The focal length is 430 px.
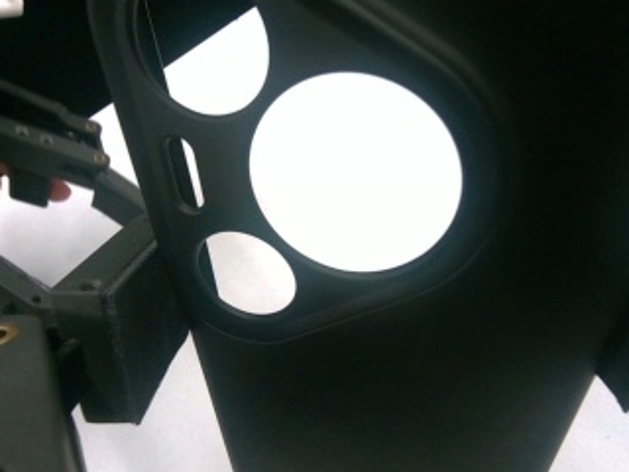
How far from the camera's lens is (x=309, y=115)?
363mm

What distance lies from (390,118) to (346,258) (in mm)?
129

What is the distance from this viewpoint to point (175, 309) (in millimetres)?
86

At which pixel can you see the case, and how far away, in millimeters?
[510,244], 68 millimeters

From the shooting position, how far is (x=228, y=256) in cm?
29.9

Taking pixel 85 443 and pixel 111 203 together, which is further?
pixel 85 443

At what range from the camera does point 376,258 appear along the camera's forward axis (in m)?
0.264

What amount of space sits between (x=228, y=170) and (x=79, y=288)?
0.030m

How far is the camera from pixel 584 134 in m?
0.059

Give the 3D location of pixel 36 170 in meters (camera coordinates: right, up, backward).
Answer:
(-0.132, 0.031, -0.208)

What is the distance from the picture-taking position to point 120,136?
416 mm

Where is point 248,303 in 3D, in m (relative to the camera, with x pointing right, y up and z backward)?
(-0.041, -0.043, -0.272)

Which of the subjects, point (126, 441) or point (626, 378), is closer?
point (626, 378)

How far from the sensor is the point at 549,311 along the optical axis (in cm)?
7.3

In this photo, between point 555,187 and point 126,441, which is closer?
point 555,187

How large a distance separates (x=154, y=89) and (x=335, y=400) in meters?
0.066

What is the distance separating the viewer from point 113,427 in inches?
9.87

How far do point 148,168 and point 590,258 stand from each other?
7.5 centimetres
